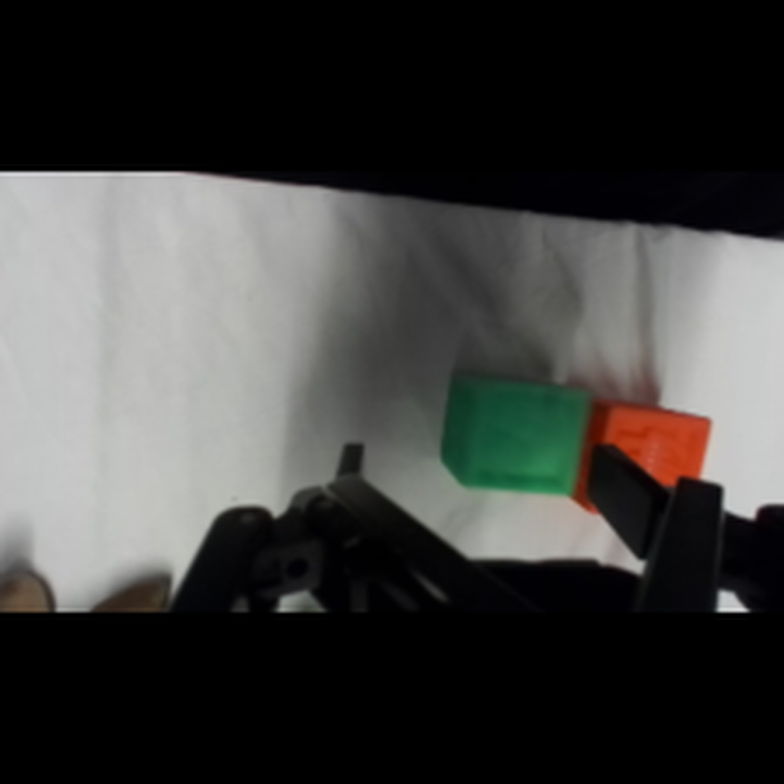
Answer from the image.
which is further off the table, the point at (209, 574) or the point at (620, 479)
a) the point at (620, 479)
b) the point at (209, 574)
b
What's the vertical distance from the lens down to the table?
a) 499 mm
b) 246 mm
b
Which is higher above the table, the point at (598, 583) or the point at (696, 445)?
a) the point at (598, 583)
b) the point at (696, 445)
a
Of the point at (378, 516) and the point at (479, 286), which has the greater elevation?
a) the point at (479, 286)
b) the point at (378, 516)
b
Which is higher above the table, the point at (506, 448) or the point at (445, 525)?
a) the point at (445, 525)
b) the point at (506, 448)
b
